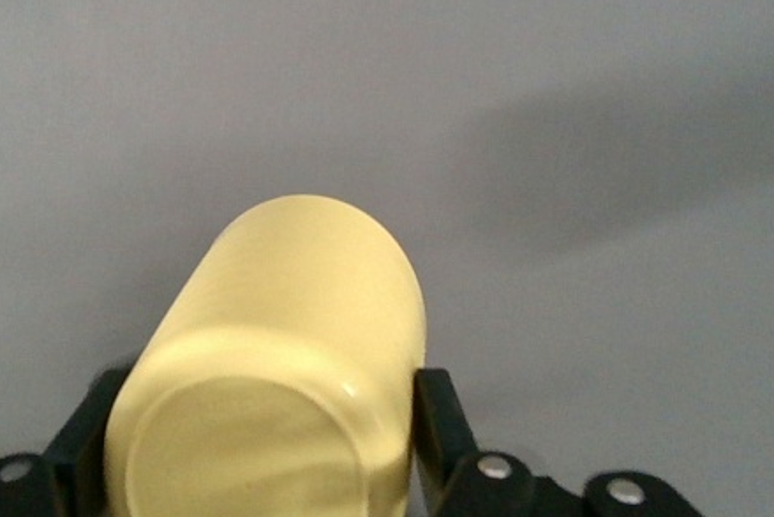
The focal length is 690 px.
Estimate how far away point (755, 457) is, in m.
0.37
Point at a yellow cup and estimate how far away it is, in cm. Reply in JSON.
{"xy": [260, 429], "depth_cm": 12.5}
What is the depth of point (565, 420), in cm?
38.0
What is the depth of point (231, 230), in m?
0.19
